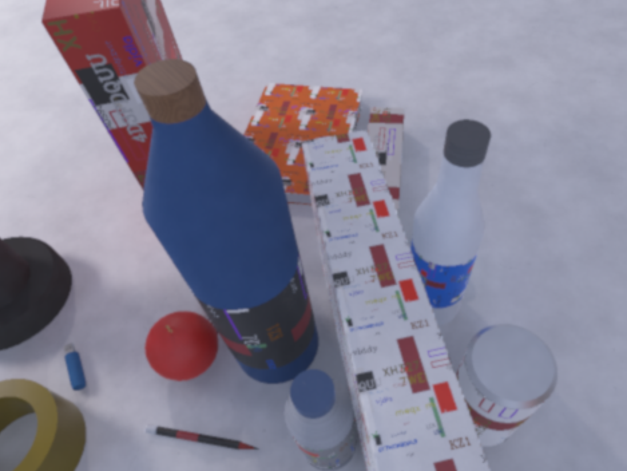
The depth of point column 447, row 307 is 43 cm.
The depth of the bottle at column 452, row 220 is 34 cm.
The real-world distance between the box at column 395, row 356 and the plug at column 74, row 368 is approximately 37 cm.
The range from the camera to the plug at column 74, row 368 is 47 cm.
